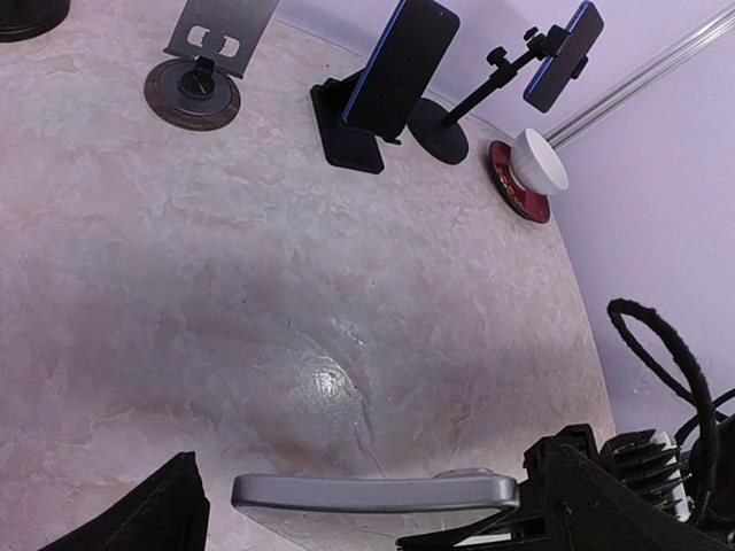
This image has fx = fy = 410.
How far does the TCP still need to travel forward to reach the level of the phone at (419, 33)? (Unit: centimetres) The phone at (419, 33) is 32.9 centimetres ahead.
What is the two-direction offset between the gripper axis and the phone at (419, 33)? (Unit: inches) It's 1.9 inches to the right and 5.7 inches up.
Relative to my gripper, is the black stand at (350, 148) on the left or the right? From what I can see, left.
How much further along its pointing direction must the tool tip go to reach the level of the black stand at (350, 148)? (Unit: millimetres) Estimated 365 millimetres.
